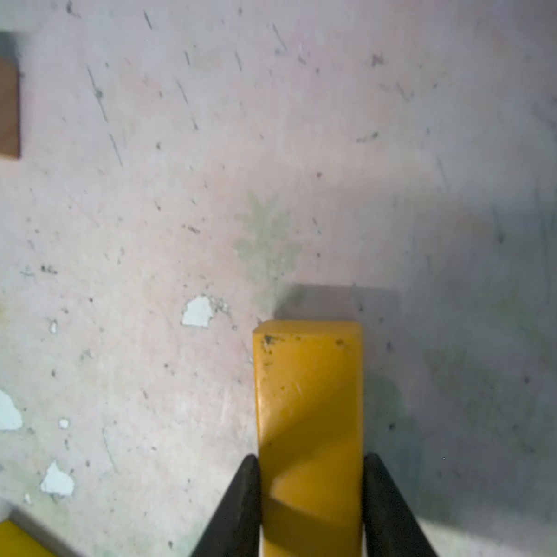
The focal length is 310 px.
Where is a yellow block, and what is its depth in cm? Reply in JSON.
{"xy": [307, 354], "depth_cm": 8.0}
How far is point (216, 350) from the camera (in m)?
0.107
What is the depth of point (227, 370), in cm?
10.7
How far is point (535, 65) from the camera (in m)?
0.079
